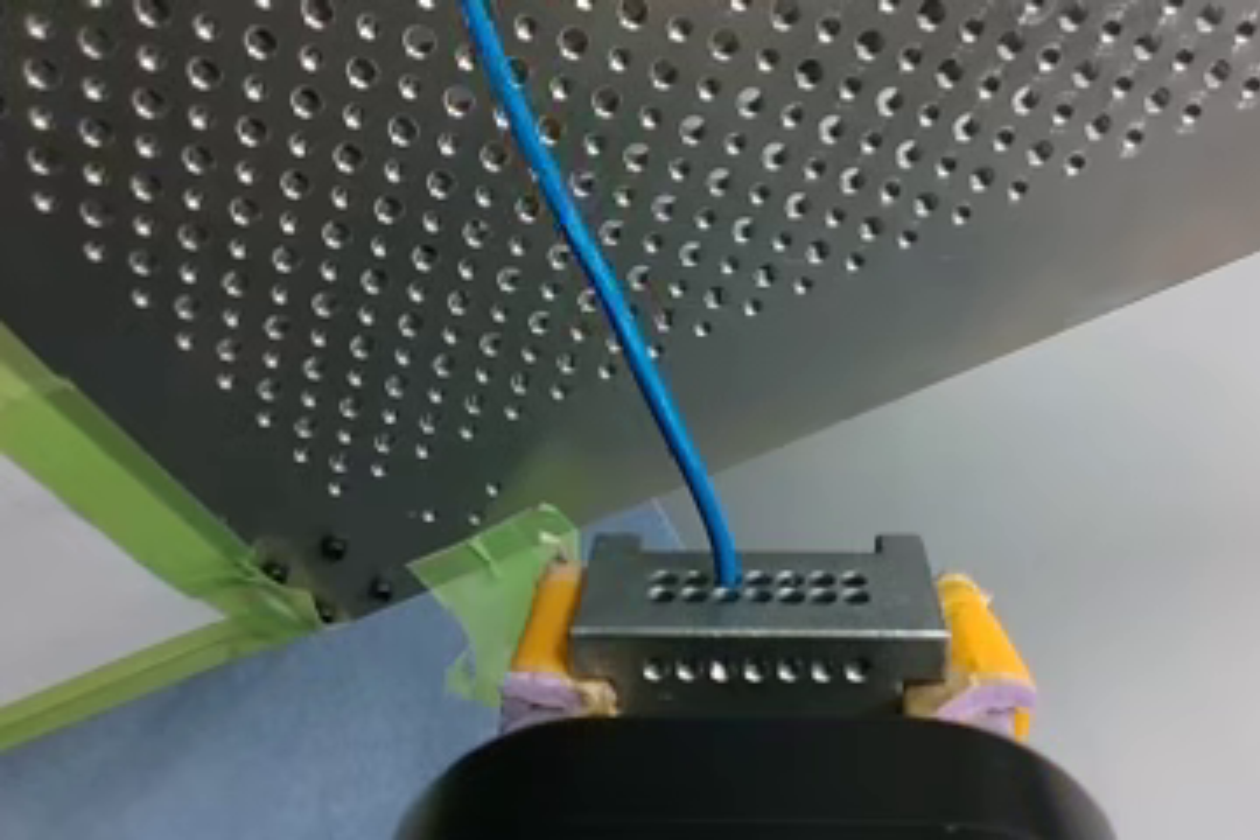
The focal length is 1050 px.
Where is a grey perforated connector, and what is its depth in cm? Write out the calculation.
Location: (754, 617)
Opposite edges: (575, 622), (943, 626)
Size in pixels = √((943 − 575)² + (626 − 622)²) = 368 px
True size ≈ 3.9 cm
Distance from the camera = focal length × true size / size in pixels = 1050 × 3.9 / 368 = 11.1 cm
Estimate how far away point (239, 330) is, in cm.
36.7
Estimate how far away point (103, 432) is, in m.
0.389
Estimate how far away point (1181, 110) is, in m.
0.352
